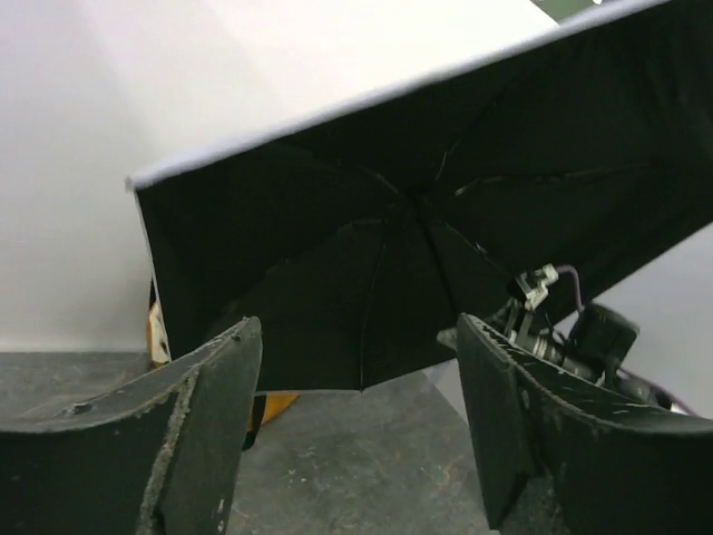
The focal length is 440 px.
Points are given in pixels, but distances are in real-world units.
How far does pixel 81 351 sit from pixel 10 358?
10.6cm

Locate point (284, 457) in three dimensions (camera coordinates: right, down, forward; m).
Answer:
(-0.142, 0.341, 0.785)

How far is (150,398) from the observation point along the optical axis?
0.262 feet

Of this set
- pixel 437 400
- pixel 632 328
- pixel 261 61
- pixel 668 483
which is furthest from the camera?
pixel 437 400

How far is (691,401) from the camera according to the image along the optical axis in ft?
2.548

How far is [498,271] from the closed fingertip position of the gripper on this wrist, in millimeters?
609

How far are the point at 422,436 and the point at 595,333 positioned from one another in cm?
55.9

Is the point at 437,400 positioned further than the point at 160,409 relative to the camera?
Yes

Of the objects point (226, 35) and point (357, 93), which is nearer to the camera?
point (226, 35)

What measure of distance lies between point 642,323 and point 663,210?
313 mm

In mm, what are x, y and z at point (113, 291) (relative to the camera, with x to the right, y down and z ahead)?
(-475, 43, 823)

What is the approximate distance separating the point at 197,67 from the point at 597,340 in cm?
71.9

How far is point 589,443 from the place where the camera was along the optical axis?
6.1 cm

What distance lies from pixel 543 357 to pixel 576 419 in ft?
1.770

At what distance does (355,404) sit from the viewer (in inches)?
39.20

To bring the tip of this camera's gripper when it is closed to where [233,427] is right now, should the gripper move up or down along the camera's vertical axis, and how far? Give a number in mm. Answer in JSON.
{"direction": "down", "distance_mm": 22}

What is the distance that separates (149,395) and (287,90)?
2.611ft

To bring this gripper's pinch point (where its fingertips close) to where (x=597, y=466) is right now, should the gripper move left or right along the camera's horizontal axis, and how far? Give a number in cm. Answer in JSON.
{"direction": "right", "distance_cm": 3.4}

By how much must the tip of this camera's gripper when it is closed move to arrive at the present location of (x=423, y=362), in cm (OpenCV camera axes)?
(11.3, 15.3, 65.4)

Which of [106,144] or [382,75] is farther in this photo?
[382,75]

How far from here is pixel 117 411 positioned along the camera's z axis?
71 mm

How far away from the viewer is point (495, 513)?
10.5cm

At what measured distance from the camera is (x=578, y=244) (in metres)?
0.676

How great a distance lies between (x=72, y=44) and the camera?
61.8 cm

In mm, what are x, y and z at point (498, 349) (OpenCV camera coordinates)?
(34, 20, 109)

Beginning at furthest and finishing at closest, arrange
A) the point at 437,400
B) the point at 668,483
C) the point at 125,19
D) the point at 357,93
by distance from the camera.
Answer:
the point at 437,400 → the point at 357,93 → the point at 125,19 → the point at 668,483

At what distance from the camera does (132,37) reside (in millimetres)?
646
